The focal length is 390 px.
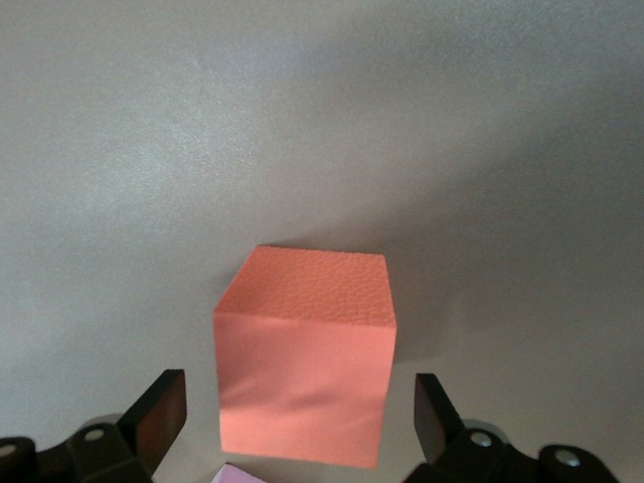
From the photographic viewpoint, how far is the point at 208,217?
17.8 centimetres

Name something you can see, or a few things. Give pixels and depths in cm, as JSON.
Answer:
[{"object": "orange block", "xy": [303, 362], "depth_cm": 13.0}]

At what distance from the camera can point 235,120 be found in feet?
0.53

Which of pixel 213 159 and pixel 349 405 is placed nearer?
pixel 349 405

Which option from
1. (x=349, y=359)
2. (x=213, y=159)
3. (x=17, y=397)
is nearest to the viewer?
(x=349, y=359)

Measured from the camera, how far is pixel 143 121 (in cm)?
16.5

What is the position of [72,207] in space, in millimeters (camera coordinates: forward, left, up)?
(180, 117, 18)

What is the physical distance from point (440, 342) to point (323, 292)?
0.274ft

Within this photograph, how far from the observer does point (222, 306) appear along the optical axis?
5.12 inches

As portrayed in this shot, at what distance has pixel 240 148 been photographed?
166 millimetres

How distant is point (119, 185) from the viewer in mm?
175

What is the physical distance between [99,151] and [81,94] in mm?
24

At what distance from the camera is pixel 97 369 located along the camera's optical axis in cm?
21.1

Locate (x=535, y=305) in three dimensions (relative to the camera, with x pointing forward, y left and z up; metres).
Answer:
(0.184, -0.100, -0.028)

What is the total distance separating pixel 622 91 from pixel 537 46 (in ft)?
0.13

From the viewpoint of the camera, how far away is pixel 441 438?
115mm

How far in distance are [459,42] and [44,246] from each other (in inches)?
8.13
